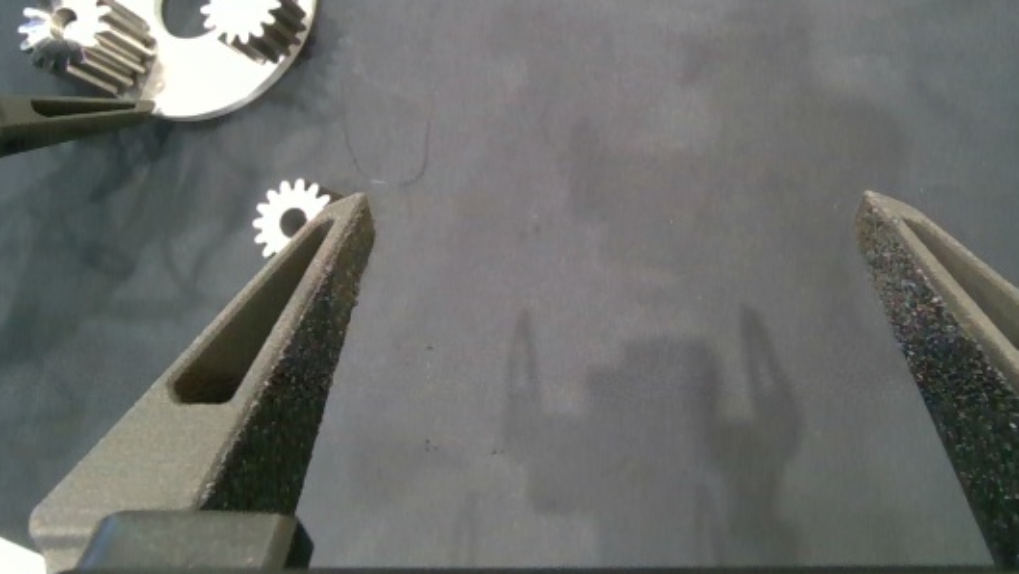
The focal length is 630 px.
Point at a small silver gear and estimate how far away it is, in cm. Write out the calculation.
Pixel: (297, 203)
Edges: (254, 240), (314, 183)
Size in the image = √((314 - 254)² + (240 - 183)²) = 83 px
True size ≈ 3.9 cm
Distance = focal length · true size / size in the image = 630 · 3.9 / 83 = 29.6 cm
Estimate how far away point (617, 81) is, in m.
0.31
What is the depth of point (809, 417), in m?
0.27
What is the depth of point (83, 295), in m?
0.34
